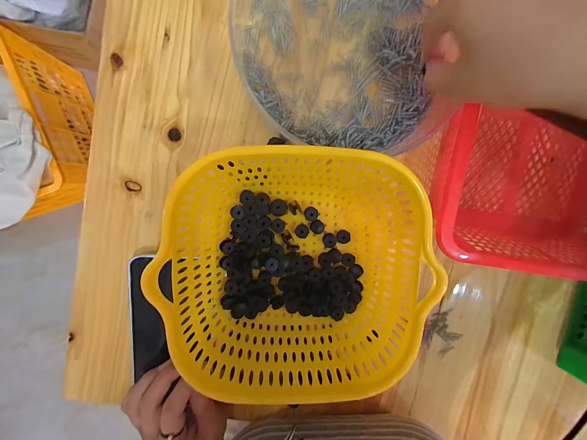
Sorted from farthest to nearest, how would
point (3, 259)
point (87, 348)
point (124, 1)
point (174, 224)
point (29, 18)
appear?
point (3, 259), point (29, 18), point (87, 348), point (124, 1), point (174, 224)

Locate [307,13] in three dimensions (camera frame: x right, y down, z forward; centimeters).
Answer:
(1.3, -18.9, 24.7)

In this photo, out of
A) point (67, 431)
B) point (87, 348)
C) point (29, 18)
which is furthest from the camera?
point (67, 431)

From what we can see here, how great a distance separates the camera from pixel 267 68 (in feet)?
0.82

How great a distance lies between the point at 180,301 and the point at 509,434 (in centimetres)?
40.9

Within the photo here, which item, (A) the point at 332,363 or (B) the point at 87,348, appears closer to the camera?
(A) the point at 332,363

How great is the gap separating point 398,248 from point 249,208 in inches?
5.50

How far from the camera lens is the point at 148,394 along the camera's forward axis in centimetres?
24.0

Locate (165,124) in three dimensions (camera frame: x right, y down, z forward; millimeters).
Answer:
(-121, -90, 257)

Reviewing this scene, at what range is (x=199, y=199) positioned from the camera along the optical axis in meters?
0.22

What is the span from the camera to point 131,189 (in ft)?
0.87

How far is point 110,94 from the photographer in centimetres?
25.1

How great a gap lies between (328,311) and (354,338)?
0.114 feet

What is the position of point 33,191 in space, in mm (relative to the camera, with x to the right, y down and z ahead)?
(-627, -69, 656)

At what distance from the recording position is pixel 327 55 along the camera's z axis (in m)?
0.25

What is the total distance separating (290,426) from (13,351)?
1.39 metres

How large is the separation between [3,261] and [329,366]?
1373mm

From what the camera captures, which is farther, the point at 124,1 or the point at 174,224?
the point at 124,1

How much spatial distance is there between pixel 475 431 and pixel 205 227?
0.39m

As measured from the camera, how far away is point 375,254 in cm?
26.2

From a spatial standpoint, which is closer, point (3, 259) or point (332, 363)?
point (332, 363)

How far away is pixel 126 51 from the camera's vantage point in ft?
0.80

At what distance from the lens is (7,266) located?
1.04m
